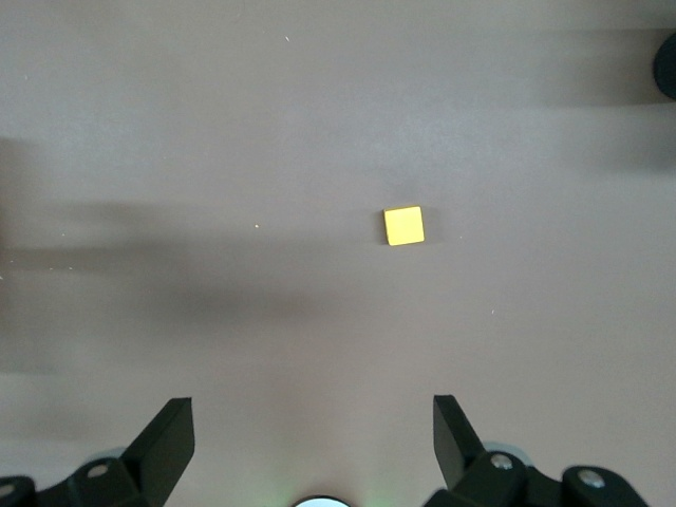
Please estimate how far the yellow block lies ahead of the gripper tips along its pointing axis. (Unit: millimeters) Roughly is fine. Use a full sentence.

The yellow block lies ahead of the gripper tips, along the gripper axis, by 416 mm.

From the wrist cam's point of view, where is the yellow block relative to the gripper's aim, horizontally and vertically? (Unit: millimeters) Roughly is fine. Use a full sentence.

The lateral and vertical move bringing the gripper in line with the yellow block is 105 mm right and 47 mm up.

